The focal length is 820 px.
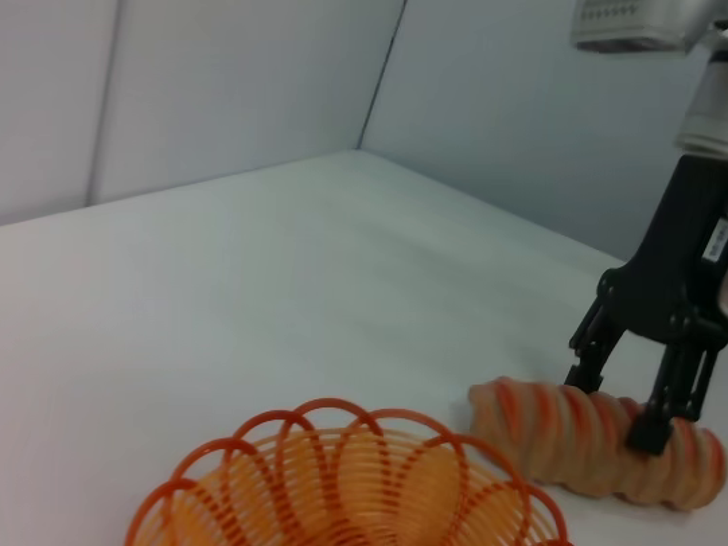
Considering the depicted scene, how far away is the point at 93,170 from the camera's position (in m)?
0.54

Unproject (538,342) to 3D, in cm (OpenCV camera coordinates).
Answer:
(12.0, 4.8, 56.3)

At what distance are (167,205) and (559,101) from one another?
1.380 feet

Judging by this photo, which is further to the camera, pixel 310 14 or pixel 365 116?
pixel 365 116

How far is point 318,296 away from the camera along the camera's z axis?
52.5 centimetres

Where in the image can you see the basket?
(358,519)

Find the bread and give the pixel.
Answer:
(552, 424)

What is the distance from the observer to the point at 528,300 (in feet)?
2.06

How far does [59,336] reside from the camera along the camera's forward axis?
40.2 cm

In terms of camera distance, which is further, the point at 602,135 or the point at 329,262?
the point at 602,135

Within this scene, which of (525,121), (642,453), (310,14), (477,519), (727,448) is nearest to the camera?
(477,519)

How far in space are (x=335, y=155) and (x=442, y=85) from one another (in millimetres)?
133

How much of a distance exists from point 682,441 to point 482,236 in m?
0.35

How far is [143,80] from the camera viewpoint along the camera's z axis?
53.8 cm

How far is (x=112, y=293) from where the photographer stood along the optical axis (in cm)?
45.2

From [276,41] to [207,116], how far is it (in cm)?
9.1

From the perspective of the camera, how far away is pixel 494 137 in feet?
2.77

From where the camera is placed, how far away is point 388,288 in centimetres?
57.0

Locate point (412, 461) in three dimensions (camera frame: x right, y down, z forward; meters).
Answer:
(0.020, 0.077, 0.334)
